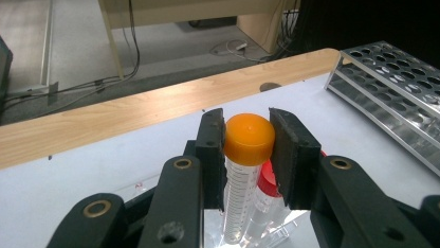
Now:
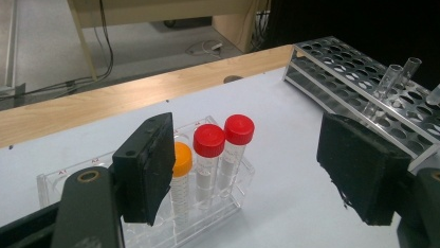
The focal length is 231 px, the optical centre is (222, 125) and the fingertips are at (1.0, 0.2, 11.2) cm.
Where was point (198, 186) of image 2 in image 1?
[253, 220]
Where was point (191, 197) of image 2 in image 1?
[244, 229]
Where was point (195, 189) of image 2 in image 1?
[249, 222]
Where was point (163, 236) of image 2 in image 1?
out of view
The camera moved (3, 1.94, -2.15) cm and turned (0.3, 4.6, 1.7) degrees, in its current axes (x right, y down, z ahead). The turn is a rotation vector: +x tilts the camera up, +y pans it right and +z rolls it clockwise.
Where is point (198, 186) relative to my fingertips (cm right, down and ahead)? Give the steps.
In image 1: (253, 220)
Lens distortion: small
Corrected for the turn = (253, 220) rotated by (-0.3, -4.6, -1.7) degrees = (237, 220)
Parallax in x = 237 - 198 = 39 px
Pixels from centre = 237 - 222 = 15 px
Depth = (focal length * move right - pixels from centre * move ahead) / parallax = (231 * 3 - 15 * (-2.15)) / 39 = (693 - (-32.25)) / 39 = 725.25 / 39 = 18.6 cm
Right of the camera = (x - centre x) * depth / focal length = (198 - 222) * 18.6 / 231 = -1.9 cm
Down from the camera = (y - centre y) * depth / focal length = (186 - 125) * 18.6 / 231 = 4.9 cm
From the fingertips = (right, down, depth) - fingertips = (-1.9, 4.9, 18.6) - (1.0, 0.2, 11.2) = (-2.9, 4.7, 7.4) cm
Between the fingers? no
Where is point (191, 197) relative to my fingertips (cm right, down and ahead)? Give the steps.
In image 1: (244, 229)
Lens distortion: small
Corrected for the turn = (244, 229) rotated by (-0.3, -4.6, -1.7) degrees = (229, 230)
Parallax in x = 229 - 191 = 38 px
Pixels from centre = 229 - 222 = 7 px
Depth = (focal length * move right - pixels from centre * move ahead) / parallax = (231 * 3 - 7 * (-2.15)) / 38 = (693 - (-15.05)) / 38 = 708.05 / 38 = 18.6 cm
Right of the camera = (x - centre x) * depth / focal length = (191 - 222) * 18.6 / 231 = -2.5 cm
Down from the camera = (y - centre y) * depth / focal length = (197 - 125) * 18.6 / 231 = 5.8 cm
From the fingertips = (right, down, depth) - fingertips = (-2.5, 5.8, 18.6) - (1.0, 0.2, 11.2) = (-3.5, 5.6, 7.4) cm
Between the fingers? no
